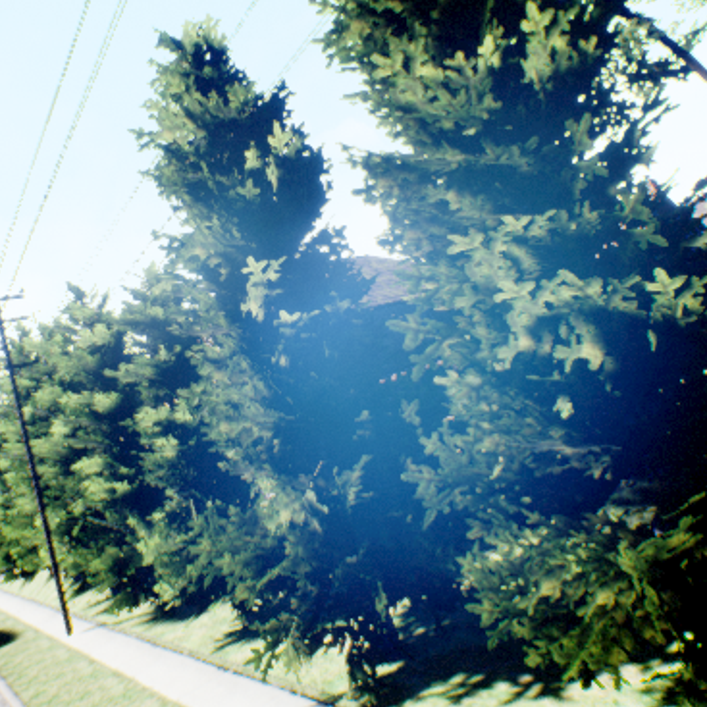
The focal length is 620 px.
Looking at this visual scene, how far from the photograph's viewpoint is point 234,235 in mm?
10392

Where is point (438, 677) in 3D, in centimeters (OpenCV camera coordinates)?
(112, 461, 996)

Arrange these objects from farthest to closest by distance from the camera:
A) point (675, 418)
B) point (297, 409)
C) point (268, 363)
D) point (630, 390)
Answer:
point (268, 363), point (297, 409), point (675, 418), point (630, 390)

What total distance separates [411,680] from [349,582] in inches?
76.6

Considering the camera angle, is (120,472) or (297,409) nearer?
(297,409)

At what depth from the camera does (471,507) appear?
294 inches

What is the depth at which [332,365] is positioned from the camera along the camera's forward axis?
10.5 m

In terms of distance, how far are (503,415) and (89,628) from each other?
17487 millimetres

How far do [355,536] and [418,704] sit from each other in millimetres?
2242

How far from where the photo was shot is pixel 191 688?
1207cm

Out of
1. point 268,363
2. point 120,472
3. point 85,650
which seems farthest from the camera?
point 120,472

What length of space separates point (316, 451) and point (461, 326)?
5151mm

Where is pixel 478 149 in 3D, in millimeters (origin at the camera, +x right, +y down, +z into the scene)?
(1329, -2254, 6762)

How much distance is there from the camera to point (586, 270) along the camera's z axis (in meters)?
6.70

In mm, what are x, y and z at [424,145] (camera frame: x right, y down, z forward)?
(746, -2278, 6629)

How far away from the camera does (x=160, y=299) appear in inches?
623

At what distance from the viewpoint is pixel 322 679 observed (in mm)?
11065

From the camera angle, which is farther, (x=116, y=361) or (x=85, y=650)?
(x=116, y=361)

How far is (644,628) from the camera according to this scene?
6164mm

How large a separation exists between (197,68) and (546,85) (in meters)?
8.17

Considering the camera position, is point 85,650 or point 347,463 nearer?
point 347,463

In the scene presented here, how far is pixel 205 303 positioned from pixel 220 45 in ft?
18.8

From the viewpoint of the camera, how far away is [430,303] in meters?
6.98
